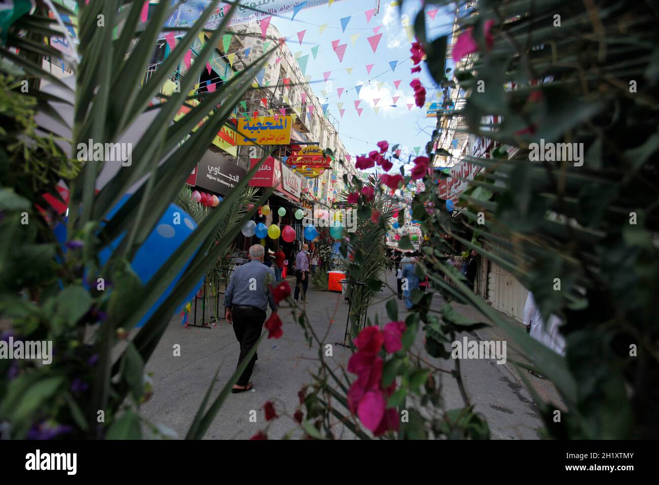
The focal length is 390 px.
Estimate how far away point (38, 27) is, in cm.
43.9
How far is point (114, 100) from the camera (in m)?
0.421
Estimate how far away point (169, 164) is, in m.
0.432
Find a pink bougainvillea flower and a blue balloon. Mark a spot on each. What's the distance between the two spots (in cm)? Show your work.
Pink bougainvillea flower: pixel (371, 409), depth ≈ 37.2 cm
Blue balloon: pixel (153, 250), depth ≈ 61.2 cm
Offset in the image plane ≈ 35.1 cm
Depth offset = 61.2 - 37.2 = 24.0 cm
Distance = √(offset in the image plane² + depth offset²) = √(35.1² + 24.0²) = 42.5 cm
